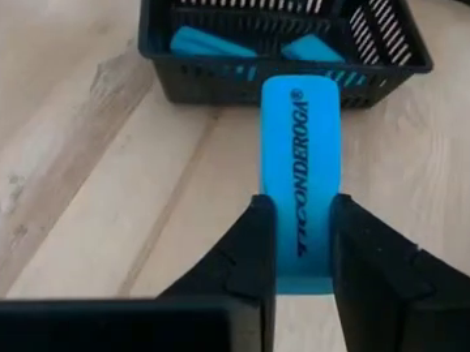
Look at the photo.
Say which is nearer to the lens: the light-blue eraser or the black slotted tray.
the light-blue eraser
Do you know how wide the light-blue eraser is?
0.8 inches
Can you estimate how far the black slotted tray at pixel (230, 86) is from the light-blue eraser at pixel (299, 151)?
5.4 inches
